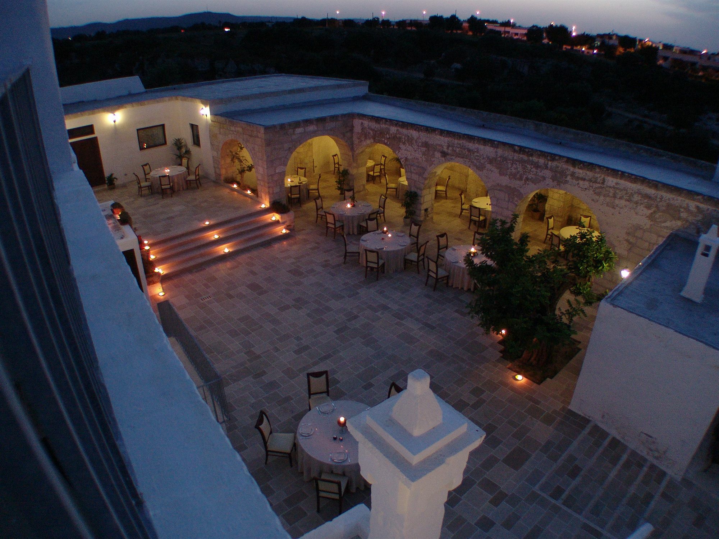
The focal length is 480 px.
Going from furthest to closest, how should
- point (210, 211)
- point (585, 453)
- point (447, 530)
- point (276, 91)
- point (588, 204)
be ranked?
point (276, 91), point (210, 211), point (588, 204), point (585, 453), point (447, 530)

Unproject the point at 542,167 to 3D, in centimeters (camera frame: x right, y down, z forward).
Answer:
(463, -258, 1224)

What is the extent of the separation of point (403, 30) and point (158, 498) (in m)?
64.6

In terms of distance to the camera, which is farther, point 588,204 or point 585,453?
point 588,204

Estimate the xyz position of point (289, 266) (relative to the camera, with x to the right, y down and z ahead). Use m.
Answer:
(-1.87, -0.08, 12.92)

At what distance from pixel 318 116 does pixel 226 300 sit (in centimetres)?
730

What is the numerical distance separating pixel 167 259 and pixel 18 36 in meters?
8.64

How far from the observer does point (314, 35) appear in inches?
1861

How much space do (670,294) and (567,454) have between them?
318 centimetres

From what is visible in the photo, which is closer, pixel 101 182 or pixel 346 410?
pixel 346 410

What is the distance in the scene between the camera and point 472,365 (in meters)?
9.59

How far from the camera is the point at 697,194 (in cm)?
987

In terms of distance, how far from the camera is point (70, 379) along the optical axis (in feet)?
3.42

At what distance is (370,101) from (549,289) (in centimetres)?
1305

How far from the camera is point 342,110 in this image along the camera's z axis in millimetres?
16766

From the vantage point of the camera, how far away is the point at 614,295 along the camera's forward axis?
26.0 ft

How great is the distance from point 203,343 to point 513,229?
649 centimetres

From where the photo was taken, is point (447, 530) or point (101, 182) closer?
point (447, 530)

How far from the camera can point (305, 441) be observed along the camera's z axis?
7133 millimetres

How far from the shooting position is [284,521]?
6625 mm

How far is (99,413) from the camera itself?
136 cm

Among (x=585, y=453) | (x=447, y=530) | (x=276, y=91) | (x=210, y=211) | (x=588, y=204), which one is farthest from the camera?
(x=276, y=91)

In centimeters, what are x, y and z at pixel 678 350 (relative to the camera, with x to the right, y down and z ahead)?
(463, 118, 703)
